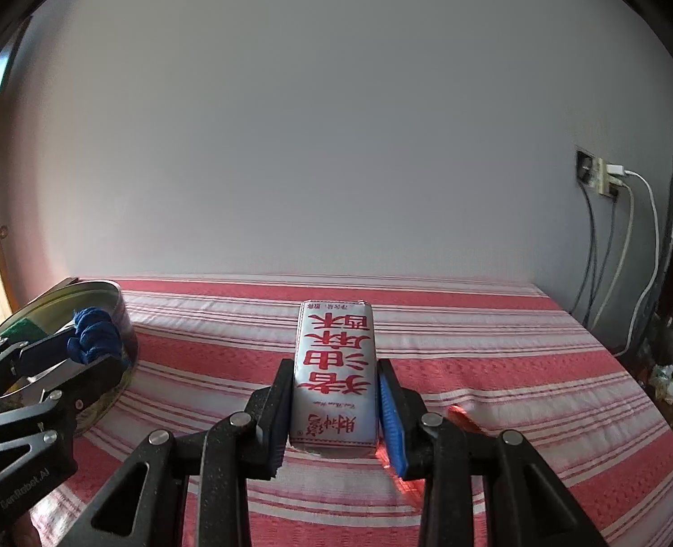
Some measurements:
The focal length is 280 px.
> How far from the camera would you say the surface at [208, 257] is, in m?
0.468 metres
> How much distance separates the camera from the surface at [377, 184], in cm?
37.0 centimetres
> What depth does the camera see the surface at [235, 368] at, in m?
0.239 metres
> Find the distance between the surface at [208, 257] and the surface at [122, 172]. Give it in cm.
26.8 centimetres
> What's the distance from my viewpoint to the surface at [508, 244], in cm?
38.7 centimetres
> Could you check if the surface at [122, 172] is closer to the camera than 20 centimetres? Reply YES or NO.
NO
